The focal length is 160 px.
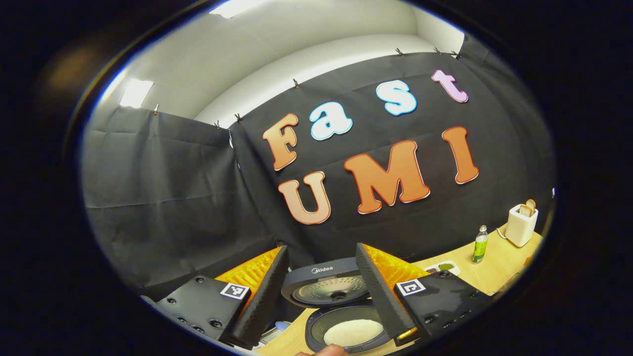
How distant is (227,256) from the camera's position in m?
0.639

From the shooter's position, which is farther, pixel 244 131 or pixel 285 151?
pixel 244 131

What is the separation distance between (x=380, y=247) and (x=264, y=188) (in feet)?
2.845

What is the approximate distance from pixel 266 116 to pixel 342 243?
1137 millimetres

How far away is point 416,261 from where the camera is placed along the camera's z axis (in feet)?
2.073

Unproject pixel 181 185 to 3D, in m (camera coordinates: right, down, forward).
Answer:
(-0.702, 0.034, 0.591)

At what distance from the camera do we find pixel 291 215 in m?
1.038

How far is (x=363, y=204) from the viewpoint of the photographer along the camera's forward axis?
771 mm

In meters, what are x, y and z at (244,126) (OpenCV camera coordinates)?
(-0.625, -0.517, 1.185)

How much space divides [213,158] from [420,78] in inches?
58.41

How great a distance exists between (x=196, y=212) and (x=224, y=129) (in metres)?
0.898

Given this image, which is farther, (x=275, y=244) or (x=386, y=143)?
(x=275, y=244)

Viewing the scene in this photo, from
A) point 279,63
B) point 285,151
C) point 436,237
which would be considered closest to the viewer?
point 436,237

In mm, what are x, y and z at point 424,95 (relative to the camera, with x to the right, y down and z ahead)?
(605, -543, 621)

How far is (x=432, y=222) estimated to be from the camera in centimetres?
61.3

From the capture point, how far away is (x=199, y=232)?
1.867 ft

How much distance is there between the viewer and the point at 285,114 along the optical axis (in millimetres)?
1007

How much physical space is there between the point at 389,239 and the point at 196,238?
97.0cm

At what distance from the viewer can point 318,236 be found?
0.918m

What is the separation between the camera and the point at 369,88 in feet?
2.533

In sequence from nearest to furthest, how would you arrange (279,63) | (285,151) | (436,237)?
(436,237), (285,151), (279,63)

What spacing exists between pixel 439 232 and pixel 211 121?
2.331 metres

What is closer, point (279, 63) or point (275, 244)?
point (275, 244)
